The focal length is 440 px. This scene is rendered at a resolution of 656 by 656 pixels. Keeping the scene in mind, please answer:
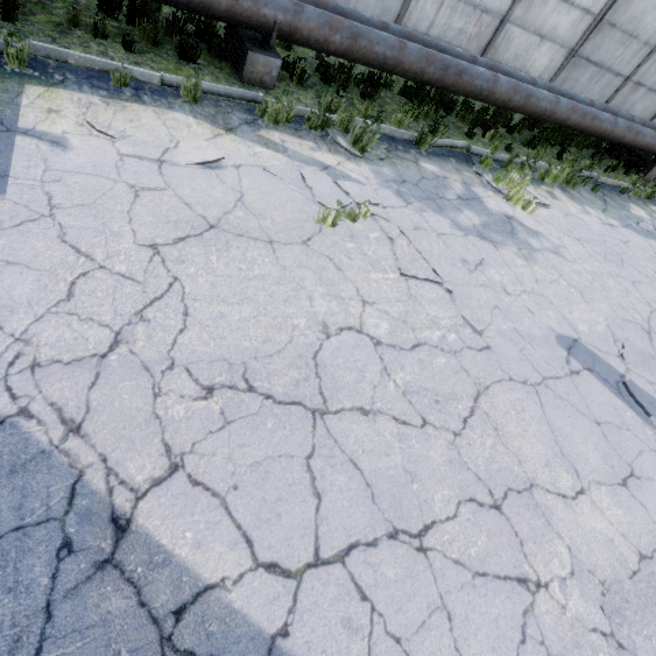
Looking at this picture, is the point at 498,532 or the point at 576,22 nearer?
the point at 498,532

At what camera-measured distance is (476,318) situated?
499 centimetres

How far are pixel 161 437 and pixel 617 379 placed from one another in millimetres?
5188

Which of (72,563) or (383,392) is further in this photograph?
(383,392)

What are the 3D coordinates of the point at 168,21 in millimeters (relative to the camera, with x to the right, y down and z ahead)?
(-2581, -4960, 6546)

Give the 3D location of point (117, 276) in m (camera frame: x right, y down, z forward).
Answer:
(-1.71, -0.43, 3.48)

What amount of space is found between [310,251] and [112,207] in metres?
1.97

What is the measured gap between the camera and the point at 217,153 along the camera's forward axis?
4960mm

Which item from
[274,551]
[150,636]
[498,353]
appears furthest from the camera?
[498,353]

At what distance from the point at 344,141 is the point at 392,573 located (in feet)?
19.0

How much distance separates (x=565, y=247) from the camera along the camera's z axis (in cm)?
740

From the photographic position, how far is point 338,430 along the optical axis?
342 cm

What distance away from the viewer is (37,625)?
6.99 feet

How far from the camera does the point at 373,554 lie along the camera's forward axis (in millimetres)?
2953

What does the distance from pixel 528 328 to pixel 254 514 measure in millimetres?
4017

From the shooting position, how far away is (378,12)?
9.30 m

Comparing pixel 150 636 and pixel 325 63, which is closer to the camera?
pixel 150 636

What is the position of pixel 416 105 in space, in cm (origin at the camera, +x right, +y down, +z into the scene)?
(179, -452, 848)

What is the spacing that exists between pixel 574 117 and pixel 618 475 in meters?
8.85

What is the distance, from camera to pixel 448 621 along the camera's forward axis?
9.49 ft

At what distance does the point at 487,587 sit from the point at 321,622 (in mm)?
1228

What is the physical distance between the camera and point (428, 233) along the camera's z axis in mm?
5812

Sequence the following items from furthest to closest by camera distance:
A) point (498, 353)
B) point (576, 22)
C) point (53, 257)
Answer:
point (576, 22) > point (498, 353) > point (53, 257)
